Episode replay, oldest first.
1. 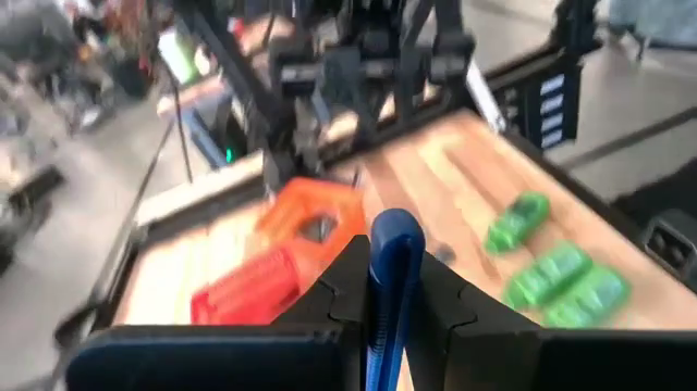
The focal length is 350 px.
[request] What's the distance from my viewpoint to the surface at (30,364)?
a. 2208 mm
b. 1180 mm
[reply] a
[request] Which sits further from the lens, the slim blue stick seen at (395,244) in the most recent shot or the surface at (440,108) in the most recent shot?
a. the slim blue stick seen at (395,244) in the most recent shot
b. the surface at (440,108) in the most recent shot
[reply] b
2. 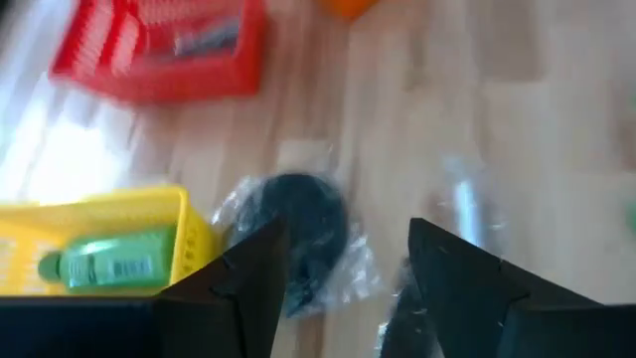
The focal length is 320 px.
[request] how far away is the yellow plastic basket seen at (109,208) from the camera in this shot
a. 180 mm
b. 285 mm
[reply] a
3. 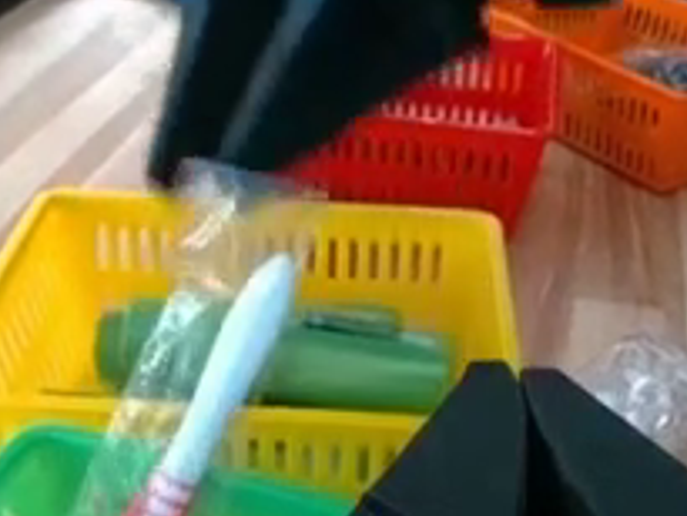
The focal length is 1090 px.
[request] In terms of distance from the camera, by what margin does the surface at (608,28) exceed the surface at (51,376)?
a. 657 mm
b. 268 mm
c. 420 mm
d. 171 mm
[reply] b
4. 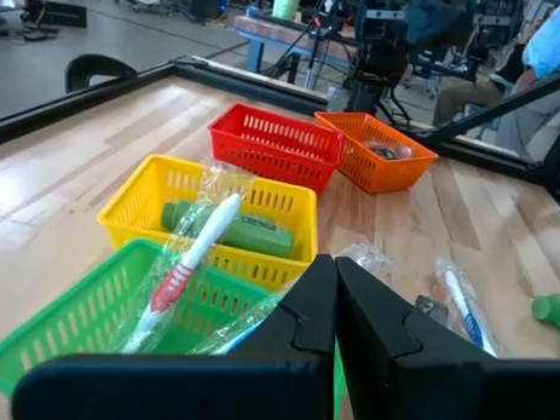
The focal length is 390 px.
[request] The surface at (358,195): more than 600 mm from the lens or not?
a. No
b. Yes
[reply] a
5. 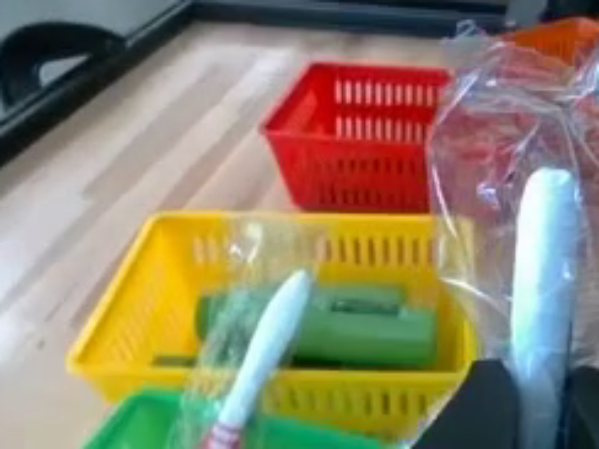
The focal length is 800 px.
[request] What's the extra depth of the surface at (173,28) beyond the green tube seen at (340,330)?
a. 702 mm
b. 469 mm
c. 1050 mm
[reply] b
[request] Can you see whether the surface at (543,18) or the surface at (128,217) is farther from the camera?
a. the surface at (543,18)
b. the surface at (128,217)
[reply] a
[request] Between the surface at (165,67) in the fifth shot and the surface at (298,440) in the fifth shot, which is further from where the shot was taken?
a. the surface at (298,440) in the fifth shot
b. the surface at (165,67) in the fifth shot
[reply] b
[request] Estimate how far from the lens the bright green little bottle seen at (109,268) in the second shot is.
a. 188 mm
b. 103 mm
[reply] a
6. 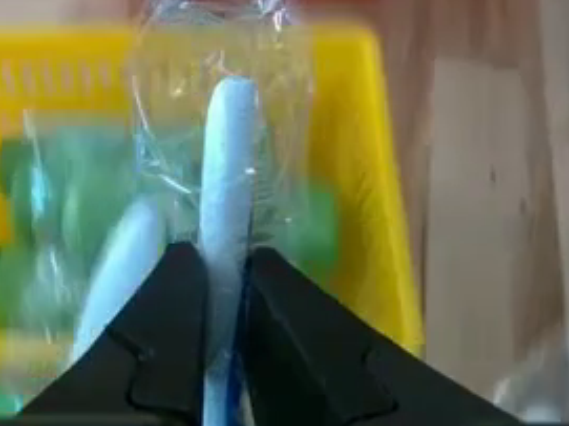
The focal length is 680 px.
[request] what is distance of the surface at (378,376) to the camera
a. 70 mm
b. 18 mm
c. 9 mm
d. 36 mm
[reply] a
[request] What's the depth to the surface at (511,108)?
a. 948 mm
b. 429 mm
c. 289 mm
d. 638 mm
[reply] c
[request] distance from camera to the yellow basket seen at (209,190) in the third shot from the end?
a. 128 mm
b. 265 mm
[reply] b
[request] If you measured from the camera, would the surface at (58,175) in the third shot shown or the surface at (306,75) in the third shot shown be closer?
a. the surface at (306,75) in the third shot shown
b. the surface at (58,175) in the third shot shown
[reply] a
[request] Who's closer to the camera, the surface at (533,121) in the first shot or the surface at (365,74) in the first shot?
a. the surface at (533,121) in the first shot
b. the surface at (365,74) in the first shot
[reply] b
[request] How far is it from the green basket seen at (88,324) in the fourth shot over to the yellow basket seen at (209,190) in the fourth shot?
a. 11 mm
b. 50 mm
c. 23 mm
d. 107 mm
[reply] d
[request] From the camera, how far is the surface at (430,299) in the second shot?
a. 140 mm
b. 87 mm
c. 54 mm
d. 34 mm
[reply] b
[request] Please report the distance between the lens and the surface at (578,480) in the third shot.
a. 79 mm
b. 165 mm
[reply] a
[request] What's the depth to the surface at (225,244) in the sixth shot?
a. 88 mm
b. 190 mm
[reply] a
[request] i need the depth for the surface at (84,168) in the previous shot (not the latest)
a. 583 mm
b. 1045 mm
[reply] a
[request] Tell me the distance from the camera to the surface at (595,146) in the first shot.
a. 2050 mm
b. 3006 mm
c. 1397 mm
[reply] a
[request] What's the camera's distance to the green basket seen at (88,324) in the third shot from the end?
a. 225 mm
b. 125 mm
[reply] a
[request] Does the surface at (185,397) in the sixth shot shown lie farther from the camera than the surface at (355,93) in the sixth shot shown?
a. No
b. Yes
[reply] a
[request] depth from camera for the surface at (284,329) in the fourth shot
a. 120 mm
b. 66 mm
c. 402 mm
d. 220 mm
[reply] b
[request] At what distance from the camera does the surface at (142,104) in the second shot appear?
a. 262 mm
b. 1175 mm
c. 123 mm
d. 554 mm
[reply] a
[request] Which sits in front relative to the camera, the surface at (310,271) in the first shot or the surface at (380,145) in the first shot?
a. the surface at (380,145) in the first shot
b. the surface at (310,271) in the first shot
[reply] b
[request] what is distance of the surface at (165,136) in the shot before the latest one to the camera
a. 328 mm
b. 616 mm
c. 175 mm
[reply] b
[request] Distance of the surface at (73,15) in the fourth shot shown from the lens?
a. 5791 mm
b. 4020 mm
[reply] b
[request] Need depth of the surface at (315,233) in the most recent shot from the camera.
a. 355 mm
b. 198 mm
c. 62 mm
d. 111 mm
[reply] b
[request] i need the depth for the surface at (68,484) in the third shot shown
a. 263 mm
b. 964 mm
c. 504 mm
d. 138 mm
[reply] a
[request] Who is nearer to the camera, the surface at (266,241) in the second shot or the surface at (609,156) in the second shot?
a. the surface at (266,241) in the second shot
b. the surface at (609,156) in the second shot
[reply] a
